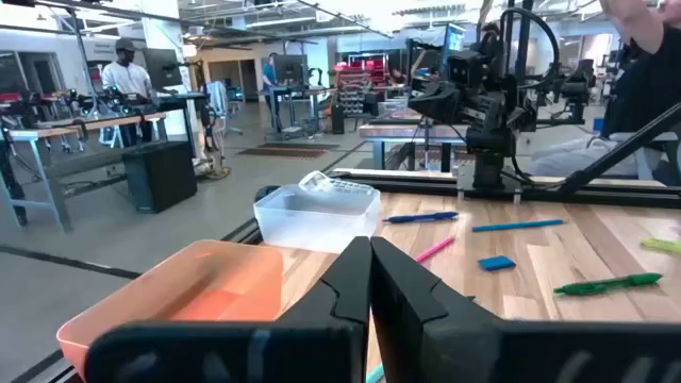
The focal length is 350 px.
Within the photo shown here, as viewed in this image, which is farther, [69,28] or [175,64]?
[69,28]

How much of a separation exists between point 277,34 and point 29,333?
4.597 metres

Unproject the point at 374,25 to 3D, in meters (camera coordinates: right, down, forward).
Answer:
(0.446, -2.418, 4.898)

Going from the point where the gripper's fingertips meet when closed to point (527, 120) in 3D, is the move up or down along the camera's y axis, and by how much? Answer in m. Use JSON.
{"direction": "up", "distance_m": 0.143}

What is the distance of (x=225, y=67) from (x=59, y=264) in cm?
381.5

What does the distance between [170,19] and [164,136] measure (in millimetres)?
1921

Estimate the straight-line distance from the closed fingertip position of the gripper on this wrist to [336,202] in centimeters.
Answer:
54.0

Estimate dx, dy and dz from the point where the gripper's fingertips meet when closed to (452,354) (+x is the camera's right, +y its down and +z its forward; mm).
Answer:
(5, 4, -61)

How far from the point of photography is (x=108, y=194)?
12.190 ft

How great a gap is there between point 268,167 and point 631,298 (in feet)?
14.144

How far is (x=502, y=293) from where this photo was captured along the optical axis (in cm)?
39.9

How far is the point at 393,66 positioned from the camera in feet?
16.556

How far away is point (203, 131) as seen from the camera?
4.280 meters

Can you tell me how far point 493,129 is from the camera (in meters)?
0.657

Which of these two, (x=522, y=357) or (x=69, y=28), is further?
(x=69, y=28)

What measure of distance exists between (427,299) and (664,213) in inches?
29.20

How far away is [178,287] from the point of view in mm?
396

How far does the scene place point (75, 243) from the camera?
8.545 feet

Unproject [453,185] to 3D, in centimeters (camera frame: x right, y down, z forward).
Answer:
(24.0, -1.9, 74.6)

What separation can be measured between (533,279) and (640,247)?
19.6 cm

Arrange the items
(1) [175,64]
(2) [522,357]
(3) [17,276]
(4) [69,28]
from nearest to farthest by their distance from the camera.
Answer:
(2) [522,357] → (3) [17,276] → (1) [175,64] → (4) [69,28]

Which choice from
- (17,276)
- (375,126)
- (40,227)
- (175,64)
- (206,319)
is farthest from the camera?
(175,64)

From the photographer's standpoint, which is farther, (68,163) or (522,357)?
(68,163)

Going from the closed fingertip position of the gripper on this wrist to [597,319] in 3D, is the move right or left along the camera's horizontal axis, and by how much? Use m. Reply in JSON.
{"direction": "right", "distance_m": 0.255}

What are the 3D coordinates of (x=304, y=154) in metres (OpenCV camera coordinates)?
(-0.541, -0.565, 4.932)

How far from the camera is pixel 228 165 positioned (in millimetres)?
4693

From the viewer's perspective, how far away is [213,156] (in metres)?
4.290
